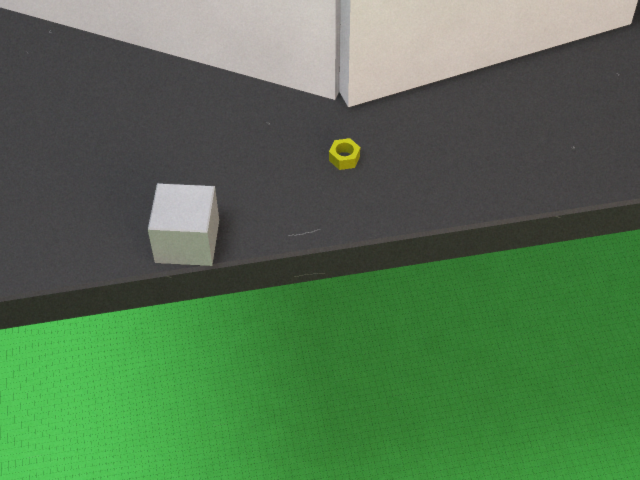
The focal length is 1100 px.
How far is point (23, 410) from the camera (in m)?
1.596
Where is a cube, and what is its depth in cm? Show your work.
Pixel: (184, 224)
Edges: (181, 263), (185, 185)
Size in pixels = sqrt((185 - 181)**2 + (263 - 185)**2) = 78 px
Actual size ~ 4.2 cm
Distance = focal length * actual size / size in pixels = 1100 * 4.2 / 78 = 59.2 cm
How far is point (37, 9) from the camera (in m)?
0.716
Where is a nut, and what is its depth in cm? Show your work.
Pixel: (347, 148)
Edges: (329, 154), (359, 154)
Size in pixels = 359 - 329 = 30 px
Actual size ~ 1.7 cm
Distance = focal length * actual size / size in pixels = 1100 * 1.7 / 30 = 62.3 cm
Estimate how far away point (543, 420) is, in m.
1.581
